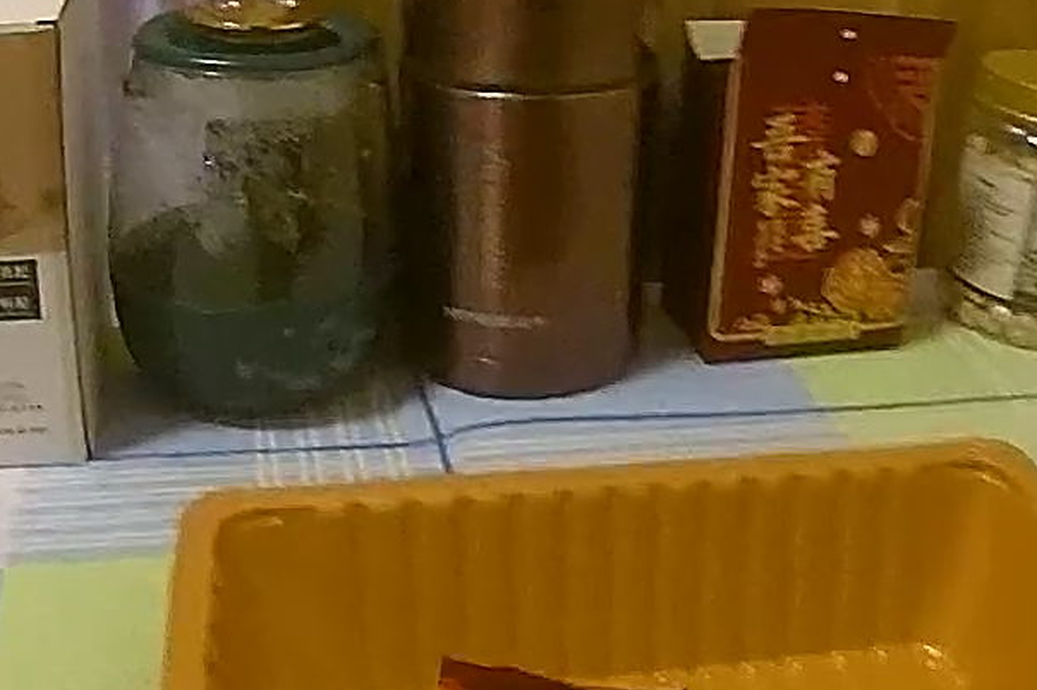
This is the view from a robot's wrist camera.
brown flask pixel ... (x=529, y=162)
